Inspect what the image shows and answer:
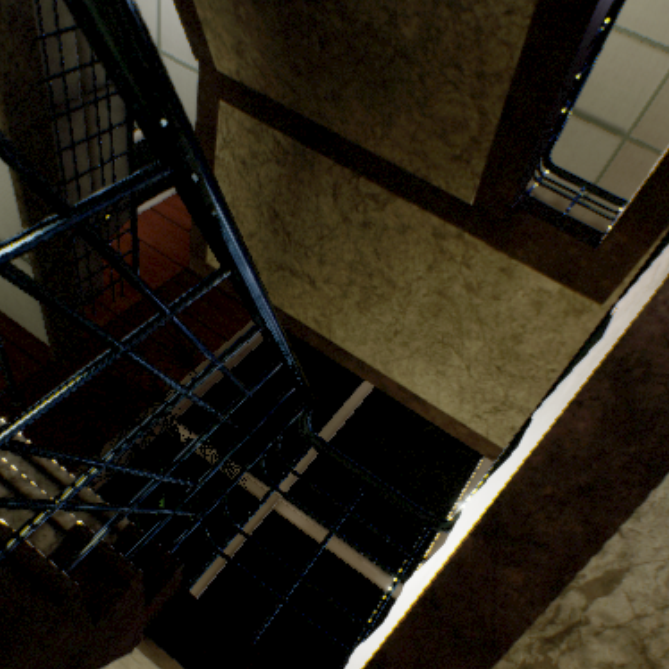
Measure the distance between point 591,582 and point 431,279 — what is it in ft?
12.0

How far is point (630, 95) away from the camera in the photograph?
8262 mm

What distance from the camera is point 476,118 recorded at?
11.5 feet

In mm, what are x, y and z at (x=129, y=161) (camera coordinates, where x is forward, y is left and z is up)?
(4913, 1738, 1402)

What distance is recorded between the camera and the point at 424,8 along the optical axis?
3.10m

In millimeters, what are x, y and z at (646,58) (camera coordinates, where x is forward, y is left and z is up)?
(7999, -3729, 3248)

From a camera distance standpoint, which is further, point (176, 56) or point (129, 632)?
point (176, 56)

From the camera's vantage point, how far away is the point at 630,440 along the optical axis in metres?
1.19

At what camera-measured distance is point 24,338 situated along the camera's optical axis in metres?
5.06

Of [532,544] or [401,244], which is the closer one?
[532,544]

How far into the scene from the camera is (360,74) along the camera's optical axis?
3.77 m

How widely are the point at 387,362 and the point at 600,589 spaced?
13.9 ft

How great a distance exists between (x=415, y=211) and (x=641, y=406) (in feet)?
11.4

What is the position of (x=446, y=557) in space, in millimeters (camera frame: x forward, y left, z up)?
(1337, -264, -540)

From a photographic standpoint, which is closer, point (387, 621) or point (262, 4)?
point (387, 621)

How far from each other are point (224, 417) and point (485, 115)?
257 centimetres

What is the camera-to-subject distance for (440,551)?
1.47 m

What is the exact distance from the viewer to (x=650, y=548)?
3.90 ft

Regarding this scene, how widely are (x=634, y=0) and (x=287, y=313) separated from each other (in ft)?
18.8

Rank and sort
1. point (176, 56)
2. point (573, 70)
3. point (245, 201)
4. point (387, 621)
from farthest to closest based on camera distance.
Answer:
point (176, 56) → point (245, 201) → point (573, 70) → point (387, 621)

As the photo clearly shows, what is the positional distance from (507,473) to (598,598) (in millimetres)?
320

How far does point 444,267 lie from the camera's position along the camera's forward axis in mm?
4628

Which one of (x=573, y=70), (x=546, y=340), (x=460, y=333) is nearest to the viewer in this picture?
(x=573, y=70)
